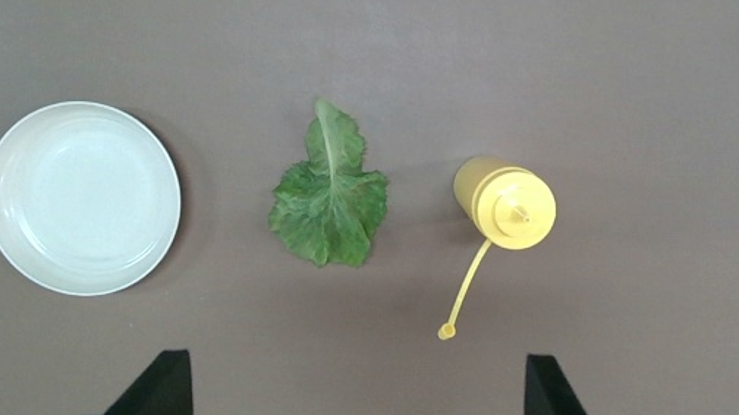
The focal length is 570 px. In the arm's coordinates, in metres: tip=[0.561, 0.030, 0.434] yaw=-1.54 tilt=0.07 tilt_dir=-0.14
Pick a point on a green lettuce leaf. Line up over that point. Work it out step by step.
Green lettuce leaf: at (330, 207)
Going straight down, the gripper lands at: (381, 201)
Gap right in the picture ≈ -0.052 m
Gap up in the picture ≈ -0.004 m
Picture right, in the arm's axes = (cos(yaw), sin(yaw)) = (cos(-1.54), sin(-1.54)) = (0.031, -1.000)
Picture up, in the arm's axes = (-sin(yaw), cos(yaw)) = (1.000, 0.031)
Move = gap right * picture right + gap up * picture up = -0.052 * (0.031, -1.000) + (-0.004) * (1.000, 0.031) = (-0.006, 0.052) m
Goal = tip + move = (0.561, 0.030) + (-0.006, 0.052) = (0.555, 0.082) m
Length of the move = sqrt((-0.006)^2 + 0.052^2) = 0.052 m
Already lined up (within 0.02 m)? 0.052 >= 0.02, so no
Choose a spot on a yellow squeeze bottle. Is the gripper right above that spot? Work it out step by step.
Yellow squeeze bottle: at (506, 200)
Going straight down, the gripper lands at: (381, 201)
Gap right in the picture ≈ 0.095 m
Gap up in the picture ≈ 0.019 m
Picture right, in the arm's axes = (cos(yaw), sin(yaw)) = (cos(-1.54), sin(-1.54)) = (0.031, -1.000)
Picture up, in the arm's axes = (-sin(yaw), cos(yaw)) = (1.000, 0.031)
Move = gap right * picture right + gap up * picture up = 0.095 * (0.031, -1.000) + 0.019 * (1.000, 0.031) = (0.022, -0.094) m
Goal = tip + move = (0.561, 0.030) + (0.022, -0.094) = (0.583, -0.064) m
Length of the move = sqrt(0.022^2 + (-0.094)^2) = 0.097 m
Lined up (within 0.02 m)? 0.097 >= 0.02, so no
